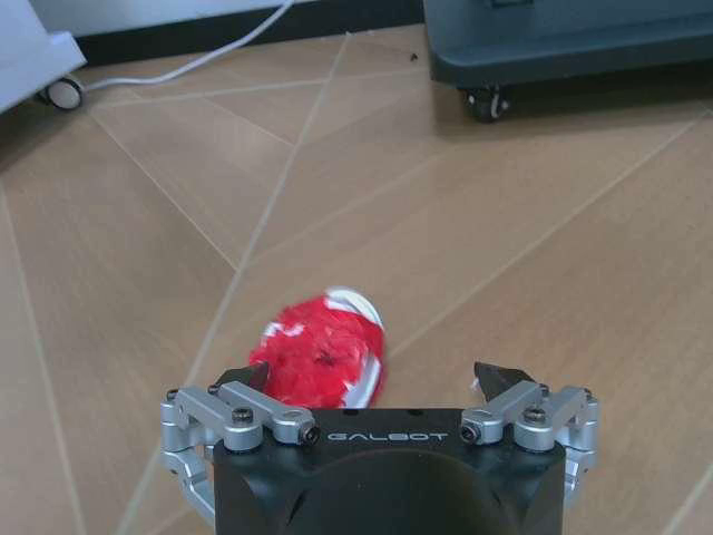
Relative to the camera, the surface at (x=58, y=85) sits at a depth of 26 inches.
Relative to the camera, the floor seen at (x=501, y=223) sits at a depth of 13 inches.
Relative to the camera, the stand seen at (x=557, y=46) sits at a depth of 14 inches.
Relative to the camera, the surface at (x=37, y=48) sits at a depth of 23 inches.
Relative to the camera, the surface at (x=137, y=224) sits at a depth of 16 inches.
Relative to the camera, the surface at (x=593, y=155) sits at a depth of 15 inches.
